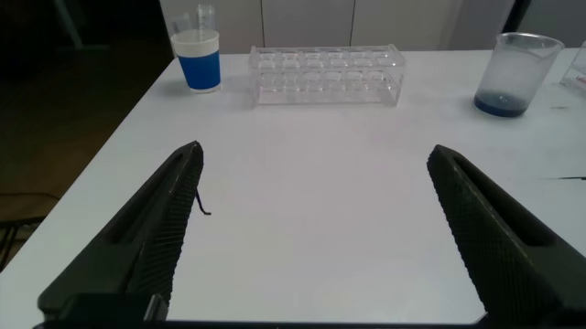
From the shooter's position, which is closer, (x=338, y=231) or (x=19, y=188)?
(x=338, y=231)

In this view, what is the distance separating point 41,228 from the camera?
0.308 m

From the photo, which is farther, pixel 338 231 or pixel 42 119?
pixel 42 119

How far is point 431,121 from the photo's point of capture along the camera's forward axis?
1.460 ft

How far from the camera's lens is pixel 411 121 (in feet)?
1.463

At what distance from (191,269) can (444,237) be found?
24.5 cm

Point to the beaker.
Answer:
(515, 74)

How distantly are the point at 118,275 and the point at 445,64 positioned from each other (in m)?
0.686

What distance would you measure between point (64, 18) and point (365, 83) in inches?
135.71

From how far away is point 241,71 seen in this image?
593 mm

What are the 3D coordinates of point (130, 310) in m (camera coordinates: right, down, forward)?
(-0.031, 0.029, 0.058)

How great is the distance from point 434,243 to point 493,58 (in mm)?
312

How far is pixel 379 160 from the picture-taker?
1.241ft

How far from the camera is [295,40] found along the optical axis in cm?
134.3

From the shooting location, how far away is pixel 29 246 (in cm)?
29.1

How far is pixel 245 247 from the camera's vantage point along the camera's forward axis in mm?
286

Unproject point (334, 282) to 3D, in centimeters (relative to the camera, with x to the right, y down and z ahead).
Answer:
(4.1, 10.5, 25.8)

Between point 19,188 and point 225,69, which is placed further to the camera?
point 19,188
